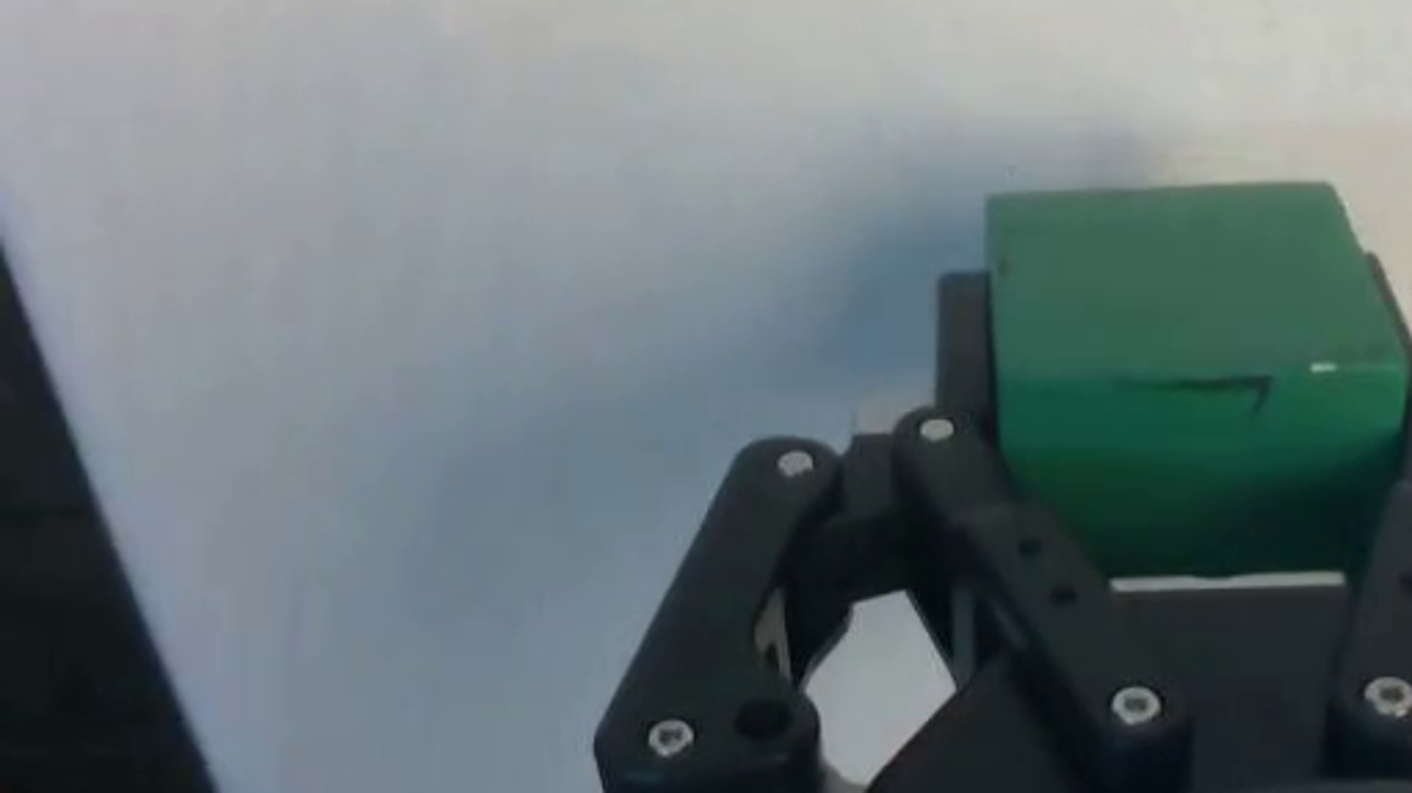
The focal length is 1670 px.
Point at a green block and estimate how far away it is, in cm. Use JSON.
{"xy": [1195, 435], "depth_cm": 18.2}
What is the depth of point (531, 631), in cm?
33.6
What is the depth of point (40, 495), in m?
1.218
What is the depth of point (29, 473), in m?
1.206
